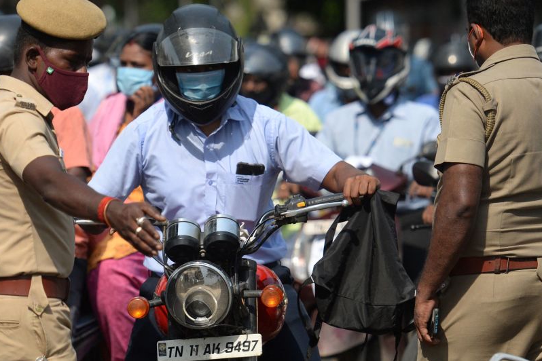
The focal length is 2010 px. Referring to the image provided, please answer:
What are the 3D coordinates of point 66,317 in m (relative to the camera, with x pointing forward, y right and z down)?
(7.65, -0.78, 0.52)

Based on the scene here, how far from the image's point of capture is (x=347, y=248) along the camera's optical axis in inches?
333

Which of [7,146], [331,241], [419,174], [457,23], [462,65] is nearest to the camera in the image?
[7,146]

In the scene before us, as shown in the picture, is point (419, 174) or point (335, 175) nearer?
point (335, 175)

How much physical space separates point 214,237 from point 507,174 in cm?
119

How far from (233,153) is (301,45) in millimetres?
21688

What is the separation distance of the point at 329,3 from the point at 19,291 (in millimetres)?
71331

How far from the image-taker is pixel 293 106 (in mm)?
16802

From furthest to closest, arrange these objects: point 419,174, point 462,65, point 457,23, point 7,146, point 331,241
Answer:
point 457,23 > point 462,65 > point 419,174 > point 331,241 > point 7,146

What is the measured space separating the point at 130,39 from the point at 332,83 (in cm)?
882

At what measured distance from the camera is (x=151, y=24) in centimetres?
1413

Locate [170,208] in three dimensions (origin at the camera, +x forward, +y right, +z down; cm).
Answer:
(902, -45, 13)

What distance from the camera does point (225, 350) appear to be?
7.66 metres

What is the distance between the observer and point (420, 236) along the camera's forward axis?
523 inches

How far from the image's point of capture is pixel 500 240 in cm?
790

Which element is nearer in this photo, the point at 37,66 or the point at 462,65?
the point at 37,66

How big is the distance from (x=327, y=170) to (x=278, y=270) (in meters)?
0.54

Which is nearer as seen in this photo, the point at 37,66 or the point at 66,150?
the point at 37,66

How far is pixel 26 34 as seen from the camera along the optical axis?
7642 millimetres

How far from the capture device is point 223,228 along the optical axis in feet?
24.8

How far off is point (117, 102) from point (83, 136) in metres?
1.40

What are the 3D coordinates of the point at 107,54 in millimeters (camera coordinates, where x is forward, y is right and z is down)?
(16551, -1344, -1037)

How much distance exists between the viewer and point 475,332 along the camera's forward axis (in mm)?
7967
